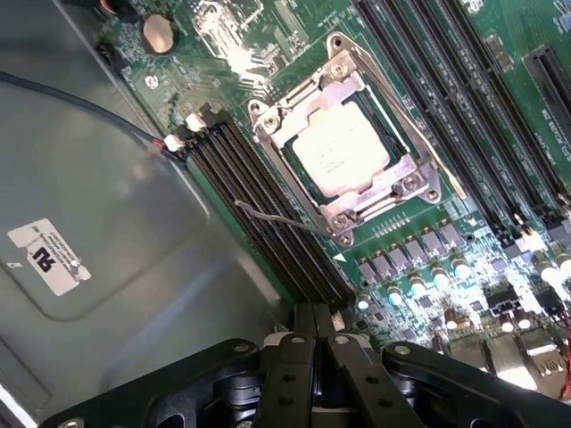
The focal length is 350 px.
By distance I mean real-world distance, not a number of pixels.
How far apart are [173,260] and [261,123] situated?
92 millimetres

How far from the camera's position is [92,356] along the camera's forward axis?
0.134 m

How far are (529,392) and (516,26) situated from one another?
6.10 inches

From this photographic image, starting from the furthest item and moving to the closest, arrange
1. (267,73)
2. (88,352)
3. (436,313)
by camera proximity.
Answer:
1. (436,313)
2. (267,73)
3. (88,352)

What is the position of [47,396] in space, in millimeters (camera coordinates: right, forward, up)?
(-80, 117, -60)

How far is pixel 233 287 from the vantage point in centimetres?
22.0

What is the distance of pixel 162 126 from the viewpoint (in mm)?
228

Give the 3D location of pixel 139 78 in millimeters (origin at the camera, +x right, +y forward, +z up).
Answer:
(-92, 221, 89)

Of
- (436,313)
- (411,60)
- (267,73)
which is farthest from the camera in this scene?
(436,313)

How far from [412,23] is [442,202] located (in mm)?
92

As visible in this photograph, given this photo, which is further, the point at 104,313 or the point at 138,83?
the point at 138,83

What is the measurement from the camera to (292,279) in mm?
239

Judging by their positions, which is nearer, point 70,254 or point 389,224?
point 70,254

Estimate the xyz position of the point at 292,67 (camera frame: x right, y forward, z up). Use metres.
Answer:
(0.004, 0.191, 0.082)

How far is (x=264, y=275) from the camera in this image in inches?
9.72

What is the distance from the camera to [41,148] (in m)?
0.158

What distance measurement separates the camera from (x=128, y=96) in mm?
223

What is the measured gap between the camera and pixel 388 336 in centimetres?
23.4

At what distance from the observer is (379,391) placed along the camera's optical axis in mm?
79

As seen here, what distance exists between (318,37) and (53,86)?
0.140 metres

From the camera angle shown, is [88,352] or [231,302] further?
[231,302]

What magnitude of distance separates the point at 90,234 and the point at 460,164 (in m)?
0.183

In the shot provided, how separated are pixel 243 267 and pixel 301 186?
0.070 m
